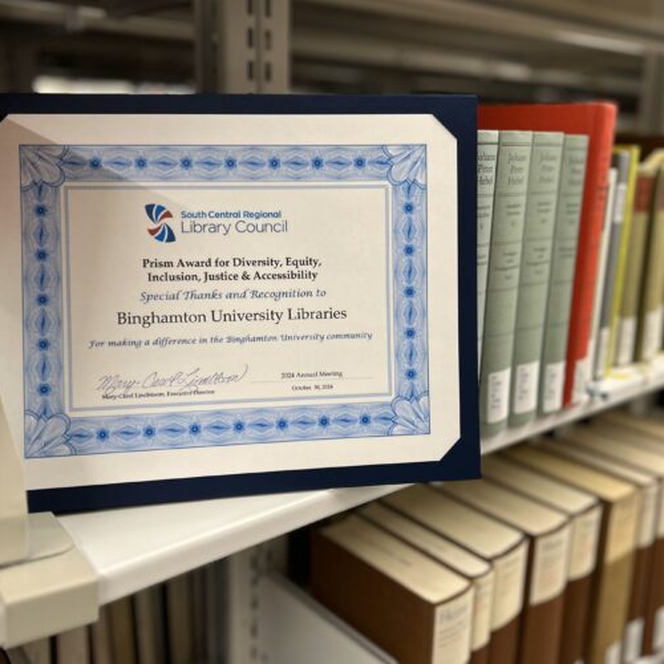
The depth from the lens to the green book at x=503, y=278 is 0.71 metres.
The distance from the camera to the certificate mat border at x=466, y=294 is 0.65 metres.
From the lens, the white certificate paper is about 0.62 metres away.
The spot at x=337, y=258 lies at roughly 0.64 metres from the camera.
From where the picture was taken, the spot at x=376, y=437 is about 0.64 metres away.
